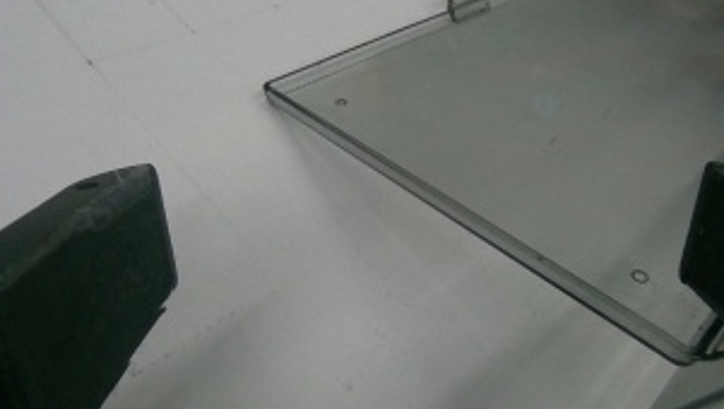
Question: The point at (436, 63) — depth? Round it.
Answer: 18 cm

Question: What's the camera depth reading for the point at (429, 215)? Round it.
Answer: 14 cm

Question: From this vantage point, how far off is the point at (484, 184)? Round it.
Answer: 15 cm

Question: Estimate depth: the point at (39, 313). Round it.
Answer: 5 cm

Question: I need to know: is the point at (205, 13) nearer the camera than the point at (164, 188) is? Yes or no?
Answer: no

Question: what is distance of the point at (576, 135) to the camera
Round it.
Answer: 17 cm

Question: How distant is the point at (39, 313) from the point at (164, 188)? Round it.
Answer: 8 cm

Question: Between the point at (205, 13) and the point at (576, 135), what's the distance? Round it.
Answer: 13 cm

